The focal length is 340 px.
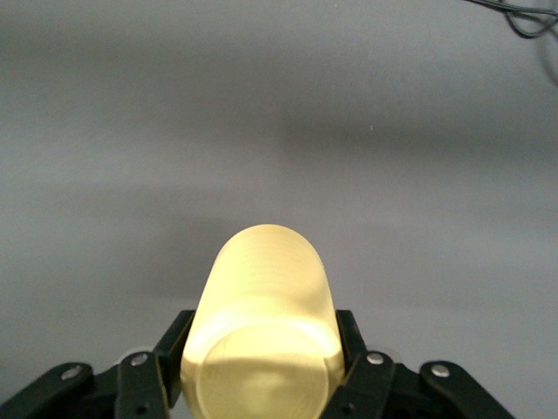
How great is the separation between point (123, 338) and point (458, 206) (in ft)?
1.27

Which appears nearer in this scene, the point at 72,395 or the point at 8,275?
the point at 72,395

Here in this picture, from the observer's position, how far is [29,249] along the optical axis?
354 mm

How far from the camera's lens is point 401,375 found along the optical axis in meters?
0.11

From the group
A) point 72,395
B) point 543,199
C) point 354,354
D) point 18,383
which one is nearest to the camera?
point 72,395

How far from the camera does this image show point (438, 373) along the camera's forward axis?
102 millimetres

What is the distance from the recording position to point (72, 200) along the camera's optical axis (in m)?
0.34

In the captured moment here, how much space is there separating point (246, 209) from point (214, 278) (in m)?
0.20

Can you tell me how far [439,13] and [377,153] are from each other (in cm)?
13.9

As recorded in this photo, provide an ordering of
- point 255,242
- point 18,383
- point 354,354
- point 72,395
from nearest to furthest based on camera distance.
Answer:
1. point 72,395
2. point 354,354
3. point 255,242
4. point 18,383

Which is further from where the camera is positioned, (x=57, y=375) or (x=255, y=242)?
(x=255, y=242)

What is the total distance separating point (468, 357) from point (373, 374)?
344 millimetres

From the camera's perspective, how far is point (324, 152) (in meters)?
0.33

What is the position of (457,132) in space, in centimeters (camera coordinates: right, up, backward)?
(17.3, 7.7, -33.0)

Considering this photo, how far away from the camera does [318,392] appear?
0.12 metres

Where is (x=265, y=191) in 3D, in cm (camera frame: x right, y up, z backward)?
(-1.6, 1.9, -34.1)

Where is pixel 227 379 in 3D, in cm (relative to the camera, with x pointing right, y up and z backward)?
(-1.9, -5.9, -11.9)

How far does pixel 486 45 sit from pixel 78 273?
0.47 meters

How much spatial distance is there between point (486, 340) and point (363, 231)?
18.9 cm

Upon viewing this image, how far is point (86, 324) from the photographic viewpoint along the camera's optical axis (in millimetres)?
369

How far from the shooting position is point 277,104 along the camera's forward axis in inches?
12.83

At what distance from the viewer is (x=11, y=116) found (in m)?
0.33

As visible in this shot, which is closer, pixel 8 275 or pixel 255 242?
pixel 255 242
